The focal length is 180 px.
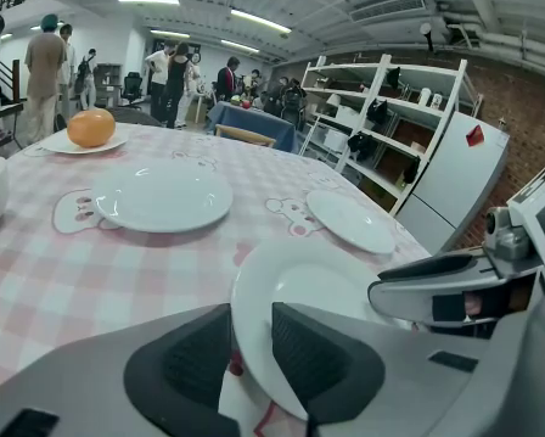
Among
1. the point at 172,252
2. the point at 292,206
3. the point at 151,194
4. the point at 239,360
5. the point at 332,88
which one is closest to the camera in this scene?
the point at 239,360

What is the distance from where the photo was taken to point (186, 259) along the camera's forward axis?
0.130 m

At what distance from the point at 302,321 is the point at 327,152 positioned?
2883 mm

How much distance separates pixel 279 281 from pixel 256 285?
1.9 cm

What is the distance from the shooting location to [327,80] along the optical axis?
2626 mm

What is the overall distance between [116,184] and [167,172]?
6.9 cm

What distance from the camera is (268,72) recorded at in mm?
5559

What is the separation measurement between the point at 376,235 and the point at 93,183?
389 millimetres

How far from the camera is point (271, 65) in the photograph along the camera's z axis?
5399 mm

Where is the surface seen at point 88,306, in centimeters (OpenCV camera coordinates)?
(-10.8, 5.5, 7.2)

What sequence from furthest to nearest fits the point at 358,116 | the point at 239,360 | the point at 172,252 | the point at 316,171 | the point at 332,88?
1. the point at 332,88
2. the point at 358,116
3. the point at 316,171
4. the point at 172,252
5. the point at 239,360

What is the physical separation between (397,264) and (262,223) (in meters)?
0.198

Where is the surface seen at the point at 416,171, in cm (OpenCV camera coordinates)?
(132.9, -42.1, 145.6)

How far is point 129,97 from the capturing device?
3541 mm

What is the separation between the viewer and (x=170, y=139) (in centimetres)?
33.6

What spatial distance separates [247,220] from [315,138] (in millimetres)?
3015

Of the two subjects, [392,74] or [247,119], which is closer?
[247,119]

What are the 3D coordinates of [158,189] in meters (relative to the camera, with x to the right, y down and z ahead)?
(-0.126, -0.033, 0.180)

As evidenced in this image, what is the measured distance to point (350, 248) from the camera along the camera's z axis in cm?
22.3

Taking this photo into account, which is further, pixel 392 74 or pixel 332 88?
pixel 332 88

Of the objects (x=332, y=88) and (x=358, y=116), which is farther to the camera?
(x=332, y=88)

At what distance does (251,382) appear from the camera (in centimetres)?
8.6

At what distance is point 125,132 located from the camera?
0.982 ft
